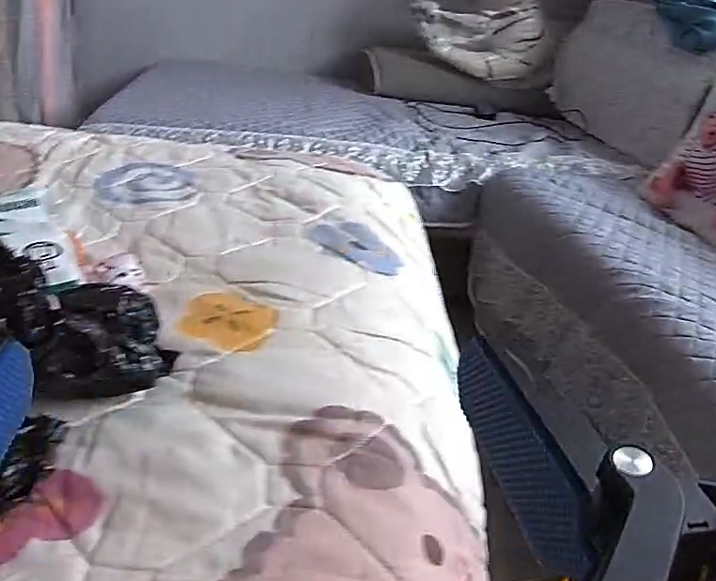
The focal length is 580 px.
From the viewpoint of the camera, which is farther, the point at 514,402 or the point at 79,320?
the point at 79,320

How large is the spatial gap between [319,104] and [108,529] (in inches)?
60.25

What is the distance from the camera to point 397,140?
1.313 metres

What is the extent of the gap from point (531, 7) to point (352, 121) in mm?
954

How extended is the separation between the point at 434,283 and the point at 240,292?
8.18 inches

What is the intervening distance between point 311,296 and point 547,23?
6.369 ft

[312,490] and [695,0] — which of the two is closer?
[312,490]

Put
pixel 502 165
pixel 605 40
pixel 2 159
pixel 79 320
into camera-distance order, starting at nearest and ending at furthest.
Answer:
pixel 79 320, pixel 2 159, pixel 502 165, pixel 605 40

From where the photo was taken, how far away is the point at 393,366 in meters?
0.356

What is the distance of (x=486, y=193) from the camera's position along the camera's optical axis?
1275 millimetres

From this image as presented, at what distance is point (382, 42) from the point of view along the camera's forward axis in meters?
2.055

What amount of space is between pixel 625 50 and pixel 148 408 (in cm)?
188.1

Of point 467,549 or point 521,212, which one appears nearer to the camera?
point 467,549

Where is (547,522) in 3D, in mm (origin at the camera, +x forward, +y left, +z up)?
(83, -31, -37)

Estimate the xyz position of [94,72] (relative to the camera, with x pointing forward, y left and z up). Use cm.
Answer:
(190.0, 98.6, 80.9)

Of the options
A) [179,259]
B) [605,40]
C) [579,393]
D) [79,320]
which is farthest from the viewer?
[605,40]

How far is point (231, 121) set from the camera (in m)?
1.262

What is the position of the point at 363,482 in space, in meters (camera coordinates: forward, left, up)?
(0.264, -0.005, -0.091)

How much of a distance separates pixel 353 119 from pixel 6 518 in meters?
1.419

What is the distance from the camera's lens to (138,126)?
3.765 ft

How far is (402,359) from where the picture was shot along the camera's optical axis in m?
0.365

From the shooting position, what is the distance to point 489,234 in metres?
1.234

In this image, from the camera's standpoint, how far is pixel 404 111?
167.6cm
